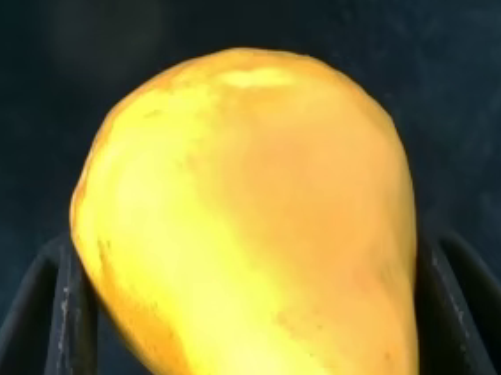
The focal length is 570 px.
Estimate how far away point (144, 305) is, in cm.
9.3
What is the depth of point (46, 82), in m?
0.14
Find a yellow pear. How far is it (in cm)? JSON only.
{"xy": [254, 271], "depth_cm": 8.4}
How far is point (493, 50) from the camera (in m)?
0.17
